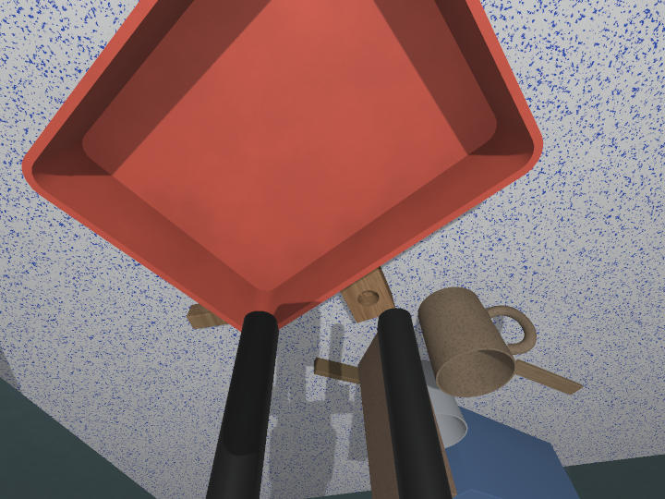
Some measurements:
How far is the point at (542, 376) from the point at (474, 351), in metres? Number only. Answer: 0.156
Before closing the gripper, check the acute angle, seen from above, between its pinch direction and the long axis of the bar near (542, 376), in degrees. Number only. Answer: 30
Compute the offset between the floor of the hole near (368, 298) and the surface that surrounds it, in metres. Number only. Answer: 0.014
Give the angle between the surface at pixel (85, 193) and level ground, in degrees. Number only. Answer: 90
